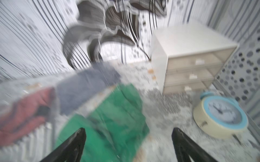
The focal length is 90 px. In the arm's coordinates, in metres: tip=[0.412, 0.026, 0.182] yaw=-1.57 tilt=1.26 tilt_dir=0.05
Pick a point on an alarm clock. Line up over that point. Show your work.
Alarm clock: pixel (220, 116)
Spot straight below the gripper: (139, 159)
Gap right in the picture ≈ 0.188 m
Gap up in the picture ≈ 0.061 m
Picture right, in the arm's axes = (cos(yaw), sin(yaw)) = (cos(-1.57), sin(-1.57)) = (0.001, -1.000)
Picture up, in the arm's axes = (-sin(yaw), cos(yaw)) = (1.000, 0.001)
Move = gap right × picture right + gap up × picture up = 0.188 × (0.001, -1.000) + 0.061 × (1.000, 0.001) = (0.061, -0.188) m
Goal = tip + move = (0.412, 0.026) + (0.061, -0.188) = (0.473, -0.162) m
Length of the move = √(0.061² + (-0.188)²) = 0.198 m
Lined up before moving (within 0.02 m)? 0.198 ≥ 0.02, so no
